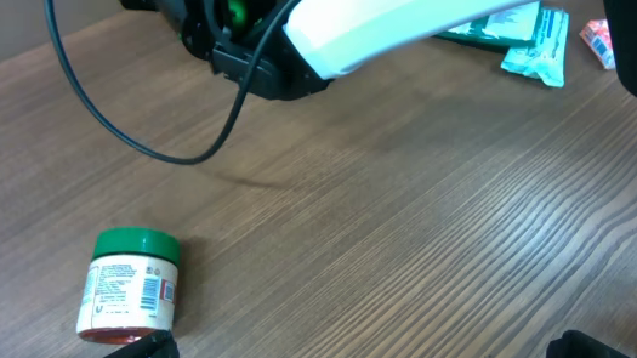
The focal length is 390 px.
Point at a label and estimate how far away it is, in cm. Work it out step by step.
Pixel: (130, 279)
Edge pixels: (126, 255), (126, 327)
Size in the image = 327 - 255 = 72 px
Physical size ≈ 5.5 cm
Depth = focal length · physical size / size in the image = 390 · 5.5 / 72 = 29.8 cm
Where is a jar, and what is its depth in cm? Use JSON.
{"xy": [128, 306], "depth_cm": 29.4}
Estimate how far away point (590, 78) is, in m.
0.529
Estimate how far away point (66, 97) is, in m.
0.456
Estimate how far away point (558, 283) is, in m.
0.395
